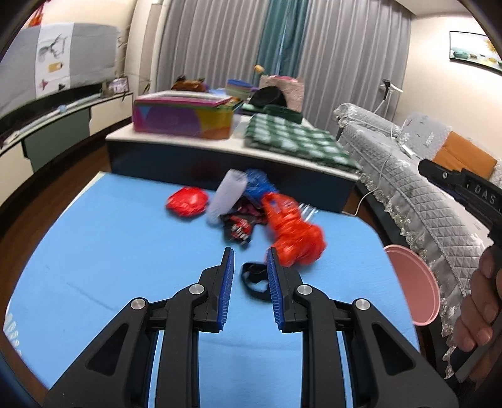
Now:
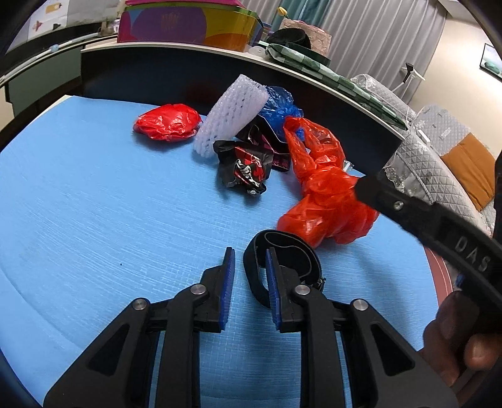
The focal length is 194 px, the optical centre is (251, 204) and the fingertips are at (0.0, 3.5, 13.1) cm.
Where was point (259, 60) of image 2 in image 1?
[240, 150]
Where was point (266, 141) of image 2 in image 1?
[252, 207]
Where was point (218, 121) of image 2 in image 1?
[220, 201]
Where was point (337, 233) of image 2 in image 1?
[302, 257]
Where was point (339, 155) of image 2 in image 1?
[299, 212]
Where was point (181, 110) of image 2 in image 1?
[196, 192]
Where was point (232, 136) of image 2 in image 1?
[230, 209]
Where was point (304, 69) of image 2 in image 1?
[272, 149]
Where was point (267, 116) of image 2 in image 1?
[250, 193]
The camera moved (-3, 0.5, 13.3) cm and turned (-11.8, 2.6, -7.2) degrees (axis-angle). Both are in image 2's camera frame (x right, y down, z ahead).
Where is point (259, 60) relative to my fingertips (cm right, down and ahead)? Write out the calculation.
Match in image 1: (240, 150)
Lens distortion: too large to triangulate
Depth by eye ≈ 19.4 cm
Right of the camera ≈ 1.0 cm
Down from the camera ≈ -18.1 cm
Offset = (right, down, depth) − fingertips = (1.0, -18.1, 19.4) − (0.0, 3.5, 13.1) = (1.0, -21.6, 6.3) cm
Between the fingers? no
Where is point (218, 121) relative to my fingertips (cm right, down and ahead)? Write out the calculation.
Match in image 1: (220, 201)
Lens distortion: too large to triangulate
Depth by eye ≈ 16.7 cm
Right of the camera ≈ -3.0 cm
Down from the camera ≈ -7.8 cm
Offset = (right, down, depth) − fingertips = (-3.0, -7.8, 16.7) − (0.0, 3.5, 13.1) = (-3.0, -11.3, 3.6) cm
Between the fingers? no
